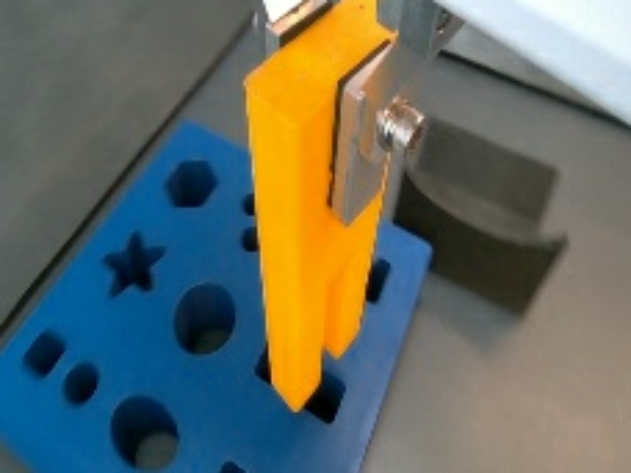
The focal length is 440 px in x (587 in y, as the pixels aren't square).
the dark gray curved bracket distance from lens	39.6 centimeters
